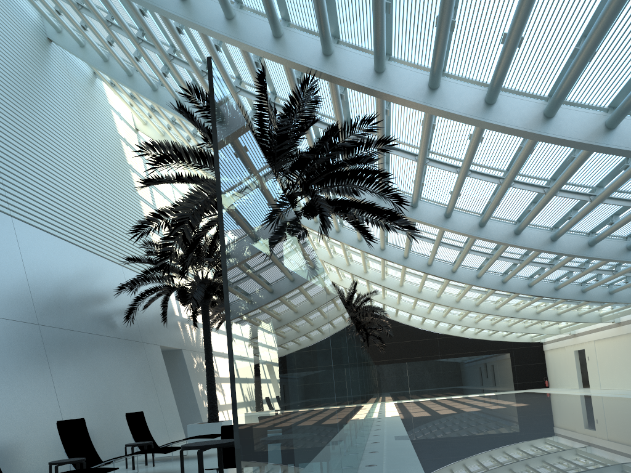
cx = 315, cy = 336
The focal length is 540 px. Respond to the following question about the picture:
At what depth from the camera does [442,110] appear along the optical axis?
888 cm

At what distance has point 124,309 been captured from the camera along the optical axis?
1599cm

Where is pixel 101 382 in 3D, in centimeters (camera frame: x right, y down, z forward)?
(-530, 115, 1330)

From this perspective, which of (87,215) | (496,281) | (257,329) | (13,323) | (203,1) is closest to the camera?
(257,329)

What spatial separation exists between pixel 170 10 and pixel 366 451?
29.5 feet

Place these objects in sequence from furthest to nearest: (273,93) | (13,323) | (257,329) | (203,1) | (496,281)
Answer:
1. (496,281)
2. (273,93)
3. (13,323)
4. (203,1)
5. (257,329)

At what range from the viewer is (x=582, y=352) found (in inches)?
1481

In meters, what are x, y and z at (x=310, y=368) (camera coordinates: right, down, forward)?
(-0.04, 0.25, 4.11)

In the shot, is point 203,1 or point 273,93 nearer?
point 203,1

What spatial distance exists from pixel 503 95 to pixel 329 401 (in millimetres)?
6499

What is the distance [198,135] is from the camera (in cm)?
1928

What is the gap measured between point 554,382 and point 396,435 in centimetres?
2677

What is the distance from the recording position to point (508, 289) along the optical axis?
20.3 m

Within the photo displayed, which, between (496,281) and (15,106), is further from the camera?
(496,281)

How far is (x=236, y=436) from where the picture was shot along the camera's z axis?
1.98m

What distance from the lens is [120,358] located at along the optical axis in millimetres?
14698

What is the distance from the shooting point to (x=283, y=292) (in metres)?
3.25

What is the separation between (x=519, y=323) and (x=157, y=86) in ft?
78.9

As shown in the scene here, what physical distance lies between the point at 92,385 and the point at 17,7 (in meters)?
11.5

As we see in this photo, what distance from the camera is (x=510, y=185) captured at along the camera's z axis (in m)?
11.7

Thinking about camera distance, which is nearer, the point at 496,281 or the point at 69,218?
the point at 69,218

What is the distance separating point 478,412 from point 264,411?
18581 millimetres

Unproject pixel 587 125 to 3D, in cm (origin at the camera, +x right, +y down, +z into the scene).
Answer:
(433, -335, 855)
